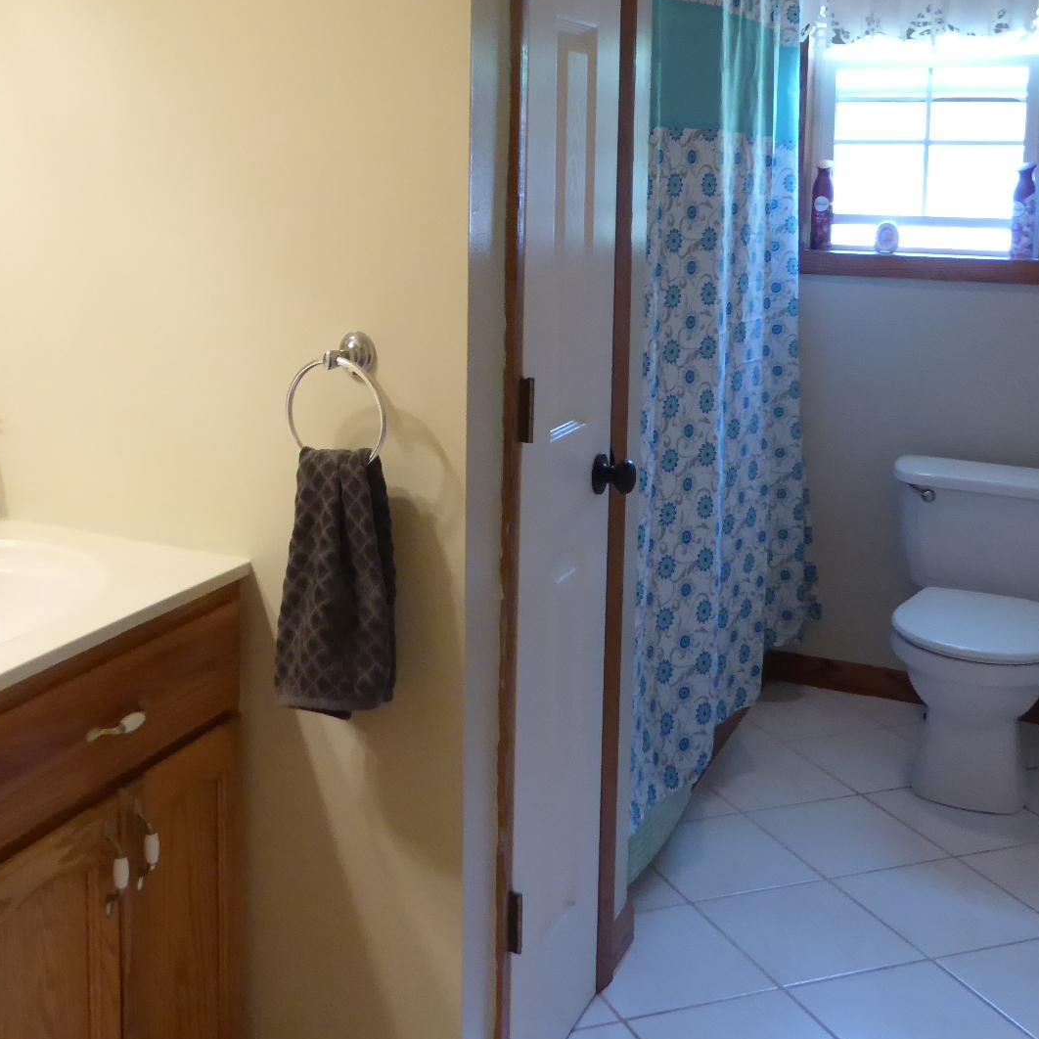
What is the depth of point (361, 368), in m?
1.772
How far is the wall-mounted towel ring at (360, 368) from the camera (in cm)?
181.0
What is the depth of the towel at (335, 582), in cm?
181.8
